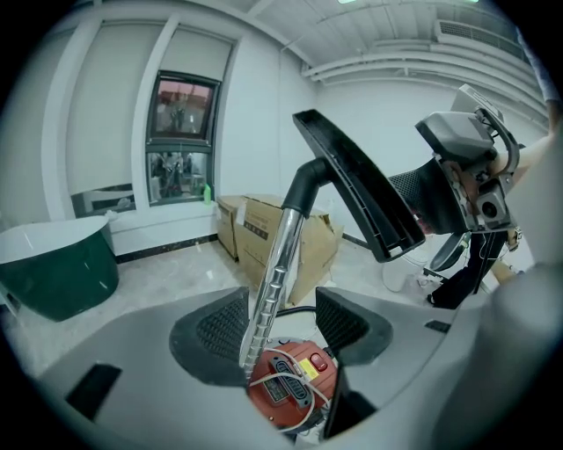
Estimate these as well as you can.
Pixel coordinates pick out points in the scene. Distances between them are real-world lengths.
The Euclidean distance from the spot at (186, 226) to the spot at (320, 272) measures 137.3 cm.
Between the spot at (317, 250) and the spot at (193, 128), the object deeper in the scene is the spot at (193, 128).
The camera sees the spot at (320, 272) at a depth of 101.8 cm.
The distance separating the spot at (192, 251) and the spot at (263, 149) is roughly 142.7 cm.
